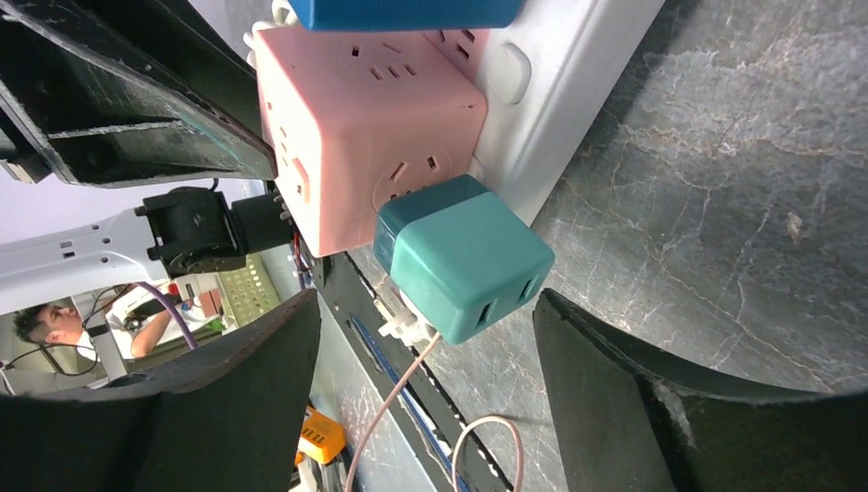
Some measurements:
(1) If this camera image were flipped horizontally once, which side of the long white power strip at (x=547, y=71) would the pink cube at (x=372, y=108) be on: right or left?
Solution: right
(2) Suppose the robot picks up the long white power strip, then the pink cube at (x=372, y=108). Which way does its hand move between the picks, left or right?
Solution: left
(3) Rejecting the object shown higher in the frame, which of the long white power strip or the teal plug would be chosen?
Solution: the teal plug
